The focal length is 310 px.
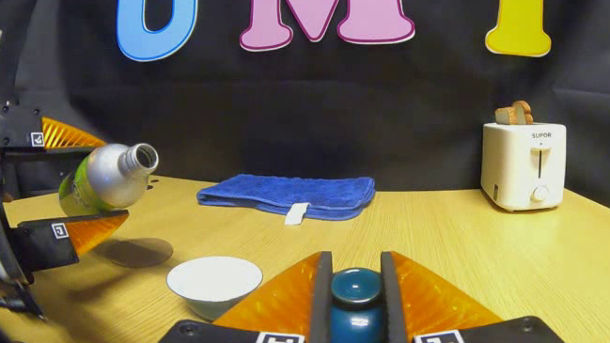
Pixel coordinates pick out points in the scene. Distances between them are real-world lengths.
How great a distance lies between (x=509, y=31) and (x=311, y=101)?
0.458 metres

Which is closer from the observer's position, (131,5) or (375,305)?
(375,305)

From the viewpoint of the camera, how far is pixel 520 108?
426mm

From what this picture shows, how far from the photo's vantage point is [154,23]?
649 millimetres

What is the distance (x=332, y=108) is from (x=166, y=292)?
512mm

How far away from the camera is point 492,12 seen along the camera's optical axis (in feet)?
1.408

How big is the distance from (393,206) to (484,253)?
0.269 m

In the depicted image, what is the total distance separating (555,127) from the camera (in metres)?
0.329

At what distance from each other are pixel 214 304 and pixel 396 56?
22.35 inches

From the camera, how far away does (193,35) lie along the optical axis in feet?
2.109

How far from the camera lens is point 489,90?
51.2 centimetres

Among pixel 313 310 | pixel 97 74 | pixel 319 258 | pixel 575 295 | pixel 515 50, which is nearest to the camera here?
pixel 313 310

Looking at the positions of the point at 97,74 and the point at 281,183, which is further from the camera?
the point at 97,74

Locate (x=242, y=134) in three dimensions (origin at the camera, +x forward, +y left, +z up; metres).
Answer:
(0.714, 0.154, 0.096)

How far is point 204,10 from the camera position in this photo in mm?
613

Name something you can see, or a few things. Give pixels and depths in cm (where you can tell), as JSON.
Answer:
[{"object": "light wooden table", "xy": [550, 267], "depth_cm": 23.4}, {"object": "dark teal round-knobbed teacup lid", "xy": [355, 310], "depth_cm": 10.7}, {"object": "white-lined lidless teacup", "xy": [214, 281]}]

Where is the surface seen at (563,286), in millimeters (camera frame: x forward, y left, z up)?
(192, -236, -144)

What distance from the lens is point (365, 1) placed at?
50.7 centimetres
